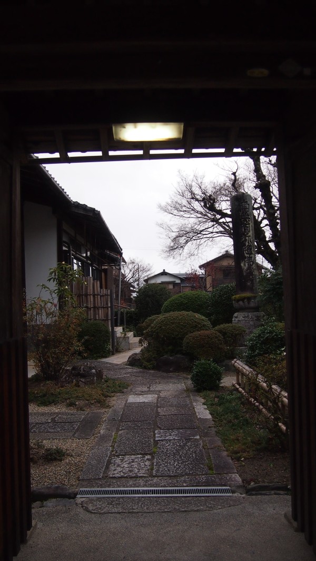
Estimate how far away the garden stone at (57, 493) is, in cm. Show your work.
Opposite edges: (31, 495), (77, 490)
Physical size ≈ 40.2 cm
Size in pixels = √((77 − 31)² + (495 − 490)²) = 46 px
Focal length ≈ 410 px
Depth = focal length × physical size / size in pixels = 410 × 40.2 / 46 = 358.3 cm
